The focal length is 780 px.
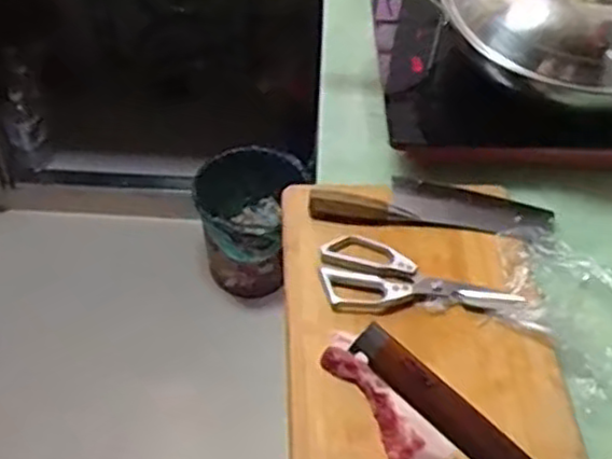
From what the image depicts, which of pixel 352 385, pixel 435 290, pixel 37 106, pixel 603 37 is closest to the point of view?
pixel 352 385

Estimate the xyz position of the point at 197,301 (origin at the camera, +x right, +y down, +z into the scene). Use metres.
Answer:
(-0.302, 0.200, 2.153)

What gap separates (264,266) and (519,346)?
986 mm

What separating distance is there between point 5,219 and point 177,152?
20.12 inches

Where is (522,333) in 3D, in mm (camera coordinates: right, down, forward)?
(227, 110, 829)

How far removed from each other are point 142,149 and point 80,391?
0.694 m

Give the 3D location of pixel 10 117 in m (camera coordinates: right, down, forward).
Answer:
(-0.755, -0.285, 1.950)

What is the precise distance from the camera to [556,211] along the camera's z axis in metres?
0.962

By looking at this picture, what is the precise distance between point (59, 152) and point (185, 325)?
59.5cm

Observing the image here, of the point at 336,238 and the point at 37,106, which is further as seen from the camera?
the point at 37,106

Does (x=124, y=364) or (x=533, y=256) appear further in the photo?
(x=124, y=364)

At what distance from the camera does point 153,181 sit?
203.9 centimetres

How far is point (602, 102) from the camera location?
95.1cm

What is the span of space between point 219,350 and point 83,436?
438 mm

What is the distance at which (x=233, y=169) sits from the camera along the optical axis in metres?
1.857

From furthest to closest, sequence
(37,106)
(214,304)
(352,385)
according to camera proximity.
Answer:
1. (214,304)
2. (37,106)
3. (352,385)

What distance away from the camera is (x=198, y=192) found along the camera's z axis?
1.910 meters

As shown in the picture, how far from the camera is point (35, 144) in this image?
2012 millimetres

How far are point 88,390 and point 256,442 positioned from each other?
0.499 meters

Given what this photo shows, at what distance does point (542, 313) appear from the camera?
2.739ft

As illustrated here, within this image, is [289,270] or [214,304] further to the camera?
[214,304]

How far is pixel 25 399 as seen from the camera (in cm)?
203.0

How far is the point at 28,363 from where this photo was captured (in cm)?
205.9
